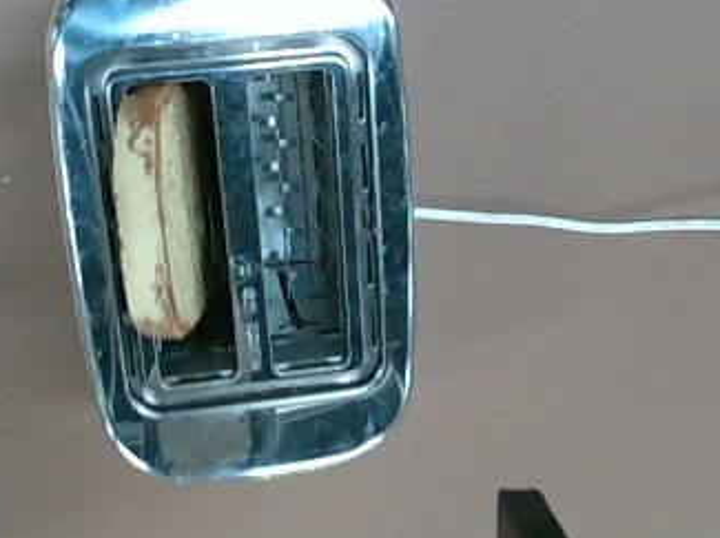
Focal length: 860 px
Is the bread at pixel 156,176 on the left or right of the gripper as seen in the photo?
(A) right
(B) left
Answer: (B)
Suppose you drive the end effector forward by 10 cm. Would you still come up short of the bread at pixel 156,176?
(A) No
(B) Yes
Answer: (B)
